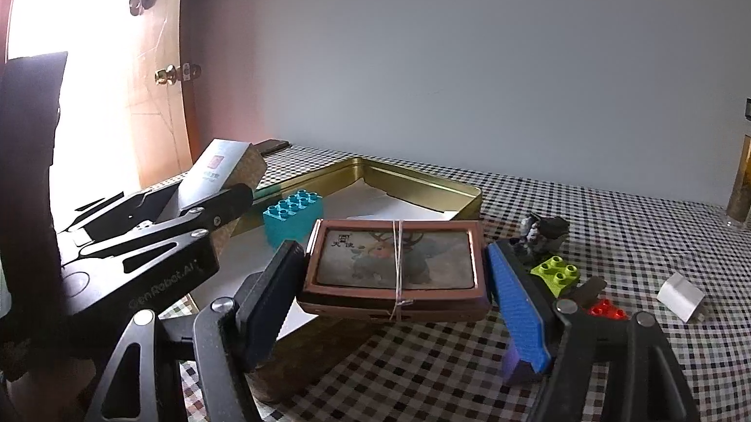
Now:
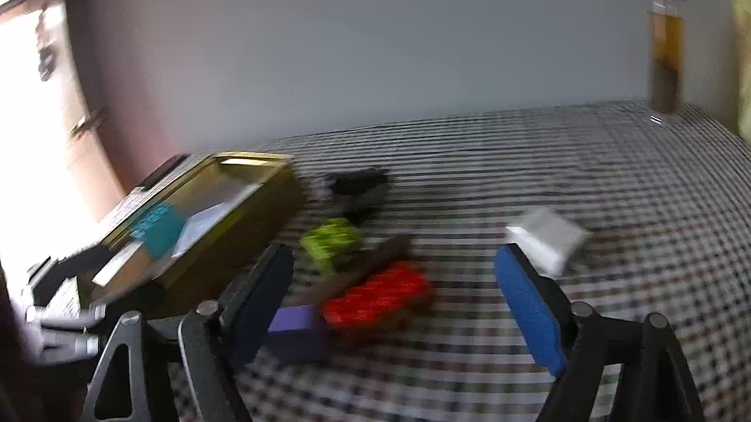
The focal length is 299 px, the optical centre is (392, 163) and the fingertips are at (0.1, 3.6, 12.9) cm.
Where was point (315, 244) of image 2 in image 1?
[547, 275]
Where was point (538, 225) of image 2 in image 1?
[679, 284]
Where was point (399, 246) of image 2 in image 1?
[599, 287]
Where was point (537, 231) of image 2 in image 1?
[679, 289]
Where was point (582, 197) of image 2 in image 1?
[690, 273]
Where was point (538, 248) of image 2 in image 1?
[680, 300]
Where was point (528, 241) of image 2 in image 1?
[674, 294]
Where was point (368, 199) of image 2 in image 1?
[552, 245]
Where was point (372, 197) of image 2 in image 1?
[555, 244]
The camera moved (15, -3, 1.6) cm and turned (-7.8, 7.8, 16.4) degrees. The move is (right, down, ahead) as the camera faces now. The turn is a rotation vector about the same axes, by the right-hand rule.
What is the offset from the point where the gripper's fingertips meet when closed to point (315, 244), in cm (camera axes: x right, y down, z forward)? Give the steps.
In image 1: (547, 275)
Lens distortion: too large to triangulate
Depth: about 18.8 cm
Right of the camera: about -5.1 cm
Down from the camera: about 5.4 cm
From the fingertips = (right, down, depth) - fingertips = (-5.1, 5.4, 18.8) - (0.1, 3.6, 12.9) = (-5.2, 1.8, 5.9) cm
Would closing now pinch that exact spot? no
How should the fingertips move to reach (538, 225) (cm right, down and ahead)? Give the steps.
In image 1: (679, 284)
Lens distortion: too large to triangulate
Depth: about 18.0 cm
Right of the camera: about 9.8 cm
Down from the camera: about 4.2 cm
From the fingertips = (right, down, depth) - fingertips = (9.8, 4.2, 18.0) - (0.1, 3.6, 12.9) = (9.7, 0.6, 5.1) cm
Would closing now pinch that exact spot? no
